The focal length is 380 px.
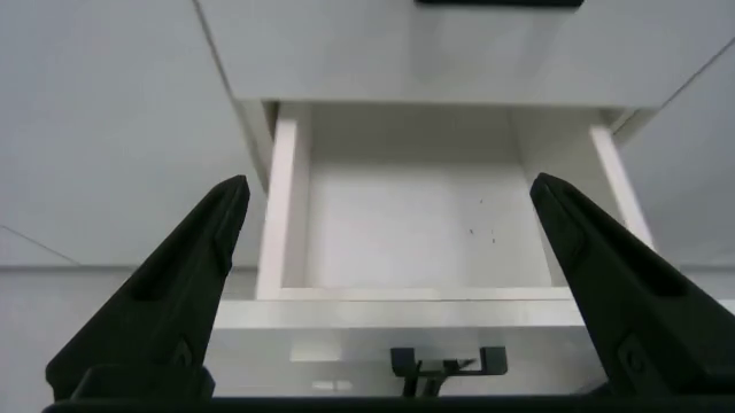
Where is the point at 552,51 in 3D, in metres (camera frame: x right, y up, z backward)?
(0.147, 0.127, -0.293)

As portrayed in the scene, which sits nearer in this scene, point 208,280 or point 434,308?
point 208,280

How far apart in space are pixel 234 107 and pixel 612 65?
32.4 cm

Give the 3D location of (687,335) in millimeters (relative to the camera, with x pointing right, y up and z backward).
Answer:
(62, -24, -71)

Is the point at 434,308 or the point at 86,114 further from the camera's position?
the point at 86,114

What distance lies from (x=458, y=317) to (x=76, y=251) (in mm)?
611

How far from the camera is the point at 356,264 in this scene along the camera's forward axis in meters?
0.45

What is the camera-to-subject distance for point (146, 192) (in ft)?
1.47

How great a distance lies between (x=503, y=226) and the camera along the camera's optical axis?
0.47 metres

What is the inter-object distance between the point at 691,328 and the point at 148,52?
0.35 metres

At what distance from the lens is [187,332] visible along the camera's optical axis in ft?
0.27

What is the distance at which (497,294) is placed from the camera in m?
0.26

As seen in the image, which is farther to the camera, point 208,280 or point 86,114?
point 86,114

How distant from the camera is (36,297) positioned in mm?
738

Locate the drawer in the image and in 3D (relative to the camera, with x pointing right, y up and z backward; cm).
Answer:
(414, 207), at (6.1, 0.7, -48.4)

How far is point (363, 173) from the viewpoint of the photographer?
0.50 meters

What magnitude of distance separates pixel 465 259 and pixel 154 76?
371 millimetres

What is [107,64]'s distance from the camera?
29.4 cm
